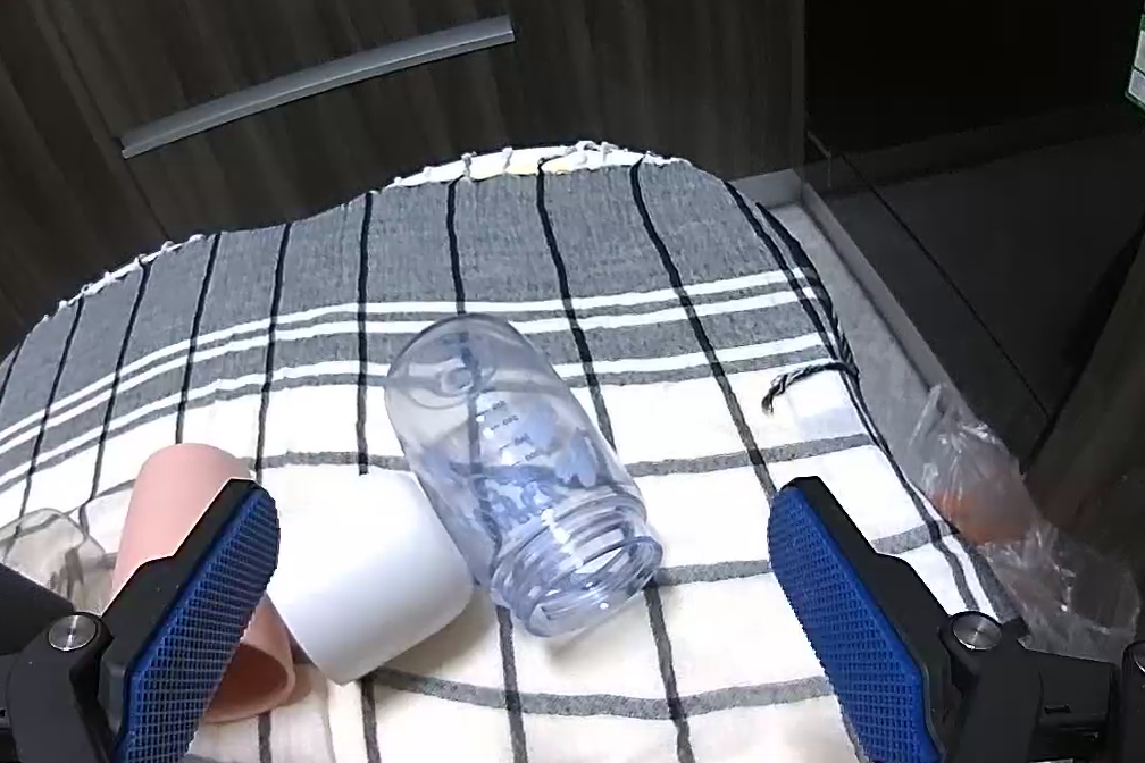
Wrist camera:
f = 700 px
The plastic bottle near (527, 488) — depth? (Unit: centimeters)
about 22.9 cm

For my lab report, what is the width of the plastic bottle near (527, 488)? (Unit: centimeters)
about 6.3 cm

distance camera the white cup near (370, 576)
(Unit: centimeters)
about 21.7 cm

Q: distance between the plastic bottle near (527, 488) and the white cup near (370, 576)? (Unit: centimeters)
about 6.1 cm

